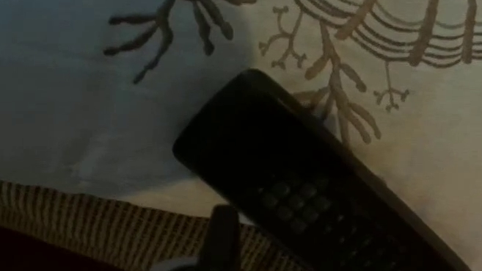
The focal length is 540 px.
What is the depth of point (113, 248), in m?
0.351
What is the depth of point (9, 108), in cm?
22.2
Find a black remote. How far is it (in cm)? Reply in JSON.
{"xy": [260, 150], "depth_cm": 22.8}
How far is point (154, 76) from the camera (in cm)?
22.6
